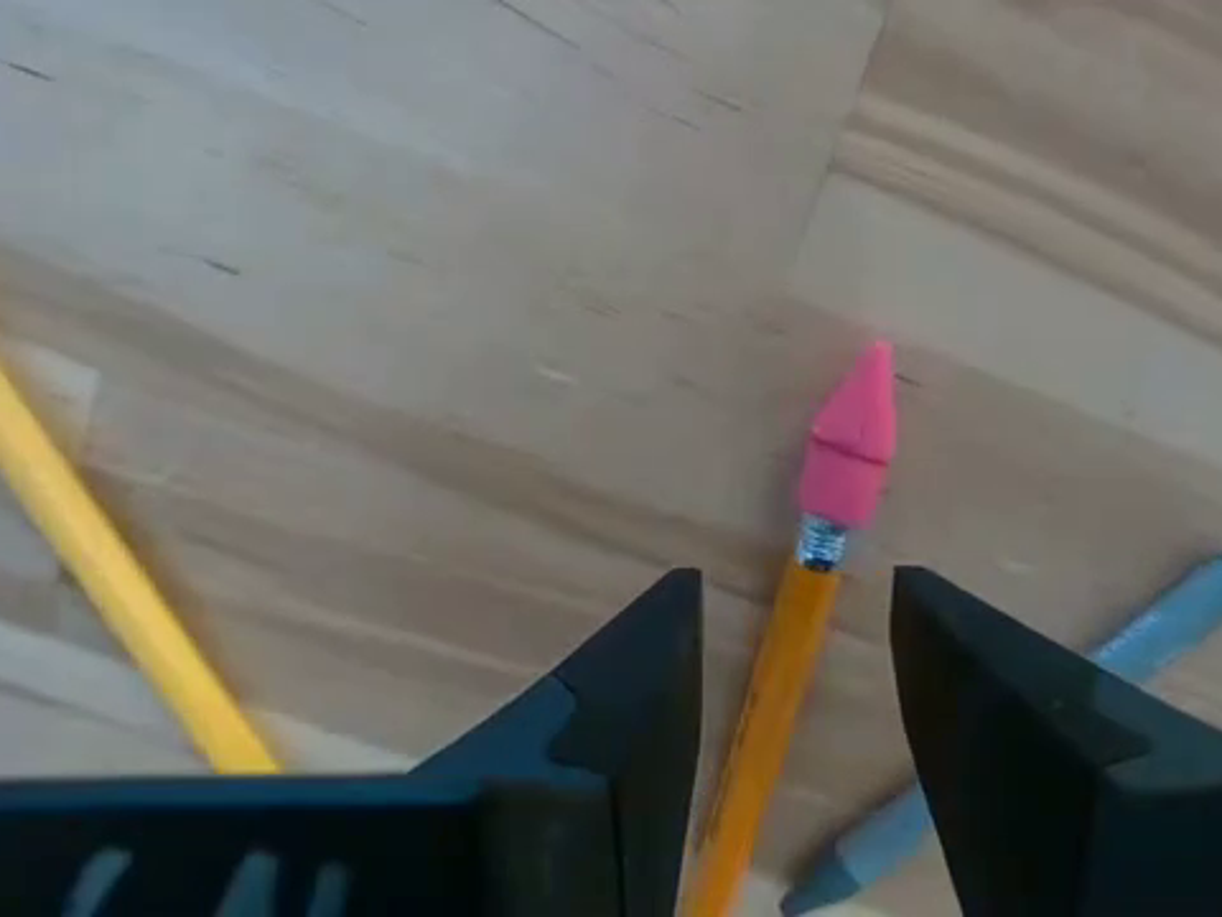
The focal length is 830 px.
The pink eraser cap: how wide? A rough figure will do.
-> 1 centimeter
Looking at this photo, what's the depth of the yellow pencil at (59,505)?
A: 2 centimeters
B: 12 centimeters
C: 4 centimeters
D: 7 centimeters
-> B
Please compute the straight-line distance between the pink eraser cap at (851,434) and the blue pen at (1218,587).
A: 4 centimeters
B: 6 centimeters
C: 1 centimeter
D: 2 centimeters
-> B
